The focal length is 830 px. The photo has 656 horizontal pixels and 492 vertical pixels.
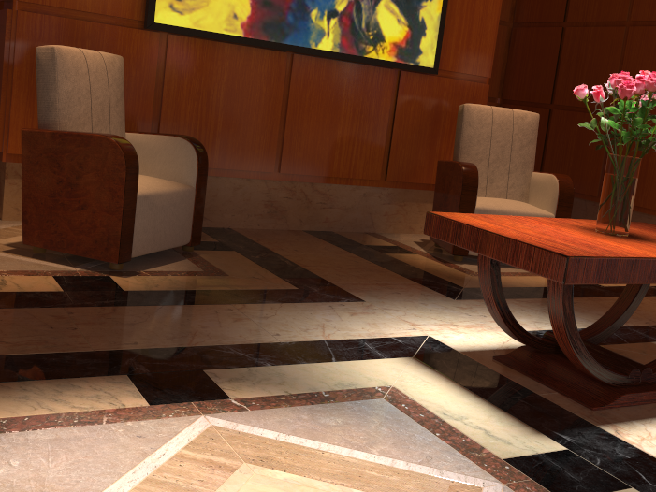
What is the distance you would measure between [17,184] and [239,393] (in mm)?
2656

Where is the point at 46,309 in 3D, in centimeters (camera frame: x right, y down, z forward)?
(-102, 23, 310)

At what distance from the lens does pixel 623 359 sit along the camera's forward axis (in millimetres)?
2914

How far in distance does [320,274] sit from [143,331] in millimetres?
1398

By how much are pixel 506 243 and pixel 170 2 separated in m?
2.87

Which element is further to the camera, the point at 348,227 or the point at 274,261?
the point at 348,227

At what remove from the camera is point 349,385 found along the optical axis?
105 inches

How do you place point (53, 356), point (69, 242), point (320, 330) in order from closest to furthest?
point (53, 356)
point (320, 330)
point (69, 242)

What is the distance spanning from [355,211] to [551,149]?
3212mm

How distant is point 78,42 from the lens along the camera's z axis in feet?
14.9

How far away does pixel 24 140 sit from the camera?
12.5 ft

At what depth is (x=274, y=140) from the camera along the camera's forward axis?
520cm

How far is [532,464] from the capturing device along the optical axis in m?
2.22

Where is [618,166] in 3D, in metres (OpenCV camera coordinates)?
(1.03, -0.28, 2.88)

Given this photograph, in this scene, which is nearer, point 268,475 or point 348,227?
point 268,475

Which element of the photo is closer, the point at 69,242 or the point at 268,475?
the point at 268,475

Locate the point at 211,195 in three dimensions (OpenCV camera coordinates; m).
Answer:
(-0.71, -0.31, 5.12)

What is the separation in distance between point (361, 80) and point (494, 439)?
345 cm

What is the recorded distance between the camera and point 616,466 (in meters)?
2.26

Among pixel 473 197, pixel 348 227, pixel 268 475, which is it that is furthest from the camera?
pixel 348 227

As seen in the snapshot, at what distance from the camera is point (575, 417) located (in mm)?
2601

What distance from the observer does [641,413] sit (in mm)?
2703

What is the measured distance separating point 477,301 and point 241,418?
1990mm
